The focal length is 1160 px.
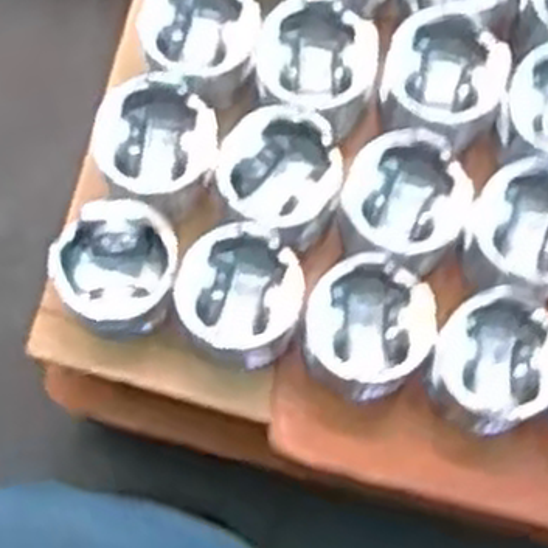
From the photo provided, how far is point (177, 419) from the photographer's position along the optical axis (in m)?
1.136

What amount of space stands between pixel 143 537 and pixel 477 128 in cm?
53.5

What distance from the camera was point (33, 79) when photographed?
1.545 meters

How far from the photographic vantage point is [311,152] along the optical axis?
1120 mm

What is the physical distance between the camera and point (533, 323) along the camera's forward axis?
1068 mm

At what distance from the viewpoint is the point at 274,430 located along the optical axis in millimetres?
1090

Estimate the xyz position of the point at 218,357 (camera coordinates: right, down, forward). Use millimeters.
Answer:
(-54, 81, 1114)

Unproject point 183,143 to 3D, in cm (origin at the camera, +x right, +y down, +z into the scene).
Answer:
(-8.5, -12.1, 109.5)

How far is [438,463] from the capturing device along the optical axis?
1090 mm

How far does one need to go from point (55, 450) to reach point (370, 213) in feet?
1.782

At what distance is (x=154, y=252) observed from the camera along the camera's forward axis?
1.081 metres

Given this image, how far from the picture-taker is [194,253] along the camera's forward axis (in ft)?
3.472

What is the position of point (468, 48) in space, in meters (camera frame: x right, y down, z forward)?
(0.184, -0.213, 1.137)

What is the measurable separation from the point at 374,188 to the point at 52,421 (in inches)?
22.11

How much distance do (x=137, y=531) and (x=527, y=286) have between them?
0.417 meters

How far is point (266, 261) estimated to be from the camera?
110.1 cm

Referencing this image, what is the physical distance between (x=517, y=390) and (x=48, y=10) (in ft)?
2.816
